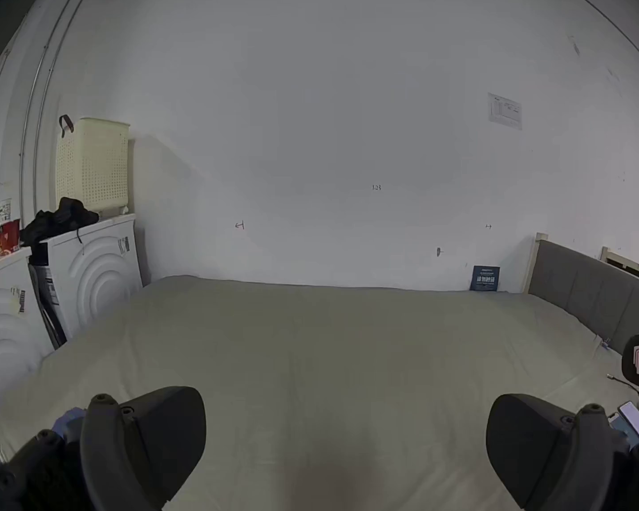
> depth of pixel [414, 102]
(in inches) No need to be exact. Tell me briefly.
Maybe 39 inches.
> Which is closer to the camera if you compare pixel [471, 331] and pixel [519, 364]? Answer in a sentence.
It looks like pixel [519, 364] is nearer.
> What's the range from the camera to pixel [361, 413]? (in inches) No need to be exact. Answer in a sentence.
I'd say 17 inches.
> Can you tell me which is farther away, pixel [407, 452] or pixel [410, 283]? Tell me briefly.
Pixel [410, 283], by depth.
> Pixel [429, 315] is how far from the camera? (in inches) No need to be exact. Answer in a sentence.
It's 34 inches away.
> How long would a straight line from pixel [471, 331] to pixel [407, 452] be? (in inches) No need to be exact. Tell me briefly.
Around 22 inches.
